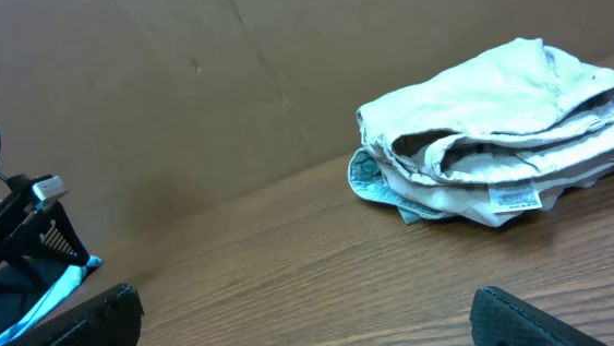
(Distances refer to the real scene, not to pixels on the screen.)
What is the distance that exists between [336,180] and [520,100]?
27.9cm

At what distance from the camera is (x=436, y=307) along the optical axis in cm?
29.5

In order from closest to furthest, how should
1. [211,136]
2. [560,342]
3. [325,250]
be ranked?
1. [560,342]
2. [325,250]
3. [211,136]

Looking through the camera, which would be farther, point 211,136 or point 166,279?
point 211,136

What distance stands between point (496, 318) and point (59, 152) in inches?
30.22

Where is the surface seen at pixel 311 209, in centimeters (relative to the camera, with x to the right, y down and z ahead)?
(0.6, 5.4, 52.8)

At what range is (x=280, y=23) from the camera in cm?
54.0

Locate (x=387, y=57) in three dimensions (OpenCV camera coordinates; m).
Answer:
(0.128, -0.184, 0.563)

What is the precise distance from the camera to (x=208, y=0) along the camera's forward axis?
52.5 cm

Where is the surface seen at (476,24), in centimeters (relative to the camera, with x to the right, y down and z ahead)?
(25.7, -22.6, 53.6)

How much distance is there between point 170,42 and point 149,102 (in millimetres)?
111

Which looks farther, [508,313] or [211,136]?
[211,136]

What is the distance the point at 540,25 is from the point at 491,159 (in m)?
0.36

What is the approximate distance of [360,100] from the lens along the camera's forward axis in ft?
1.97

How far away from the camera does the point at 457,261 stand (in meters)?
0.33

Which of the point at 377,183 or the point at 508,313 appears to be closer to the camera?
the point at 508,313

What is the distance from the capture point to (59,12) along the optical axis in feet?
1.75

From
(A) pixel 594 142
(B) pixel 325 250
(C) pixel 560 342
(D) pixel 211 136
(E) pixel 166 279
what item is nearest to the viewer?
(C) pixel 560 342

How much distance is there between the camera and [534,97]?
14.58 inches

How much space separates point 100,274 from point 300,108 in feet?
1.58

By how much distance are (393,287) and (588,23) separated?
51.9 cm

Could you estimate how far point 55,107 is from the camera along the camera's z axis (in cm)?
60.9

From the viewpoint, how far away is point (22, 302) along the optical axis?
2.152 feet
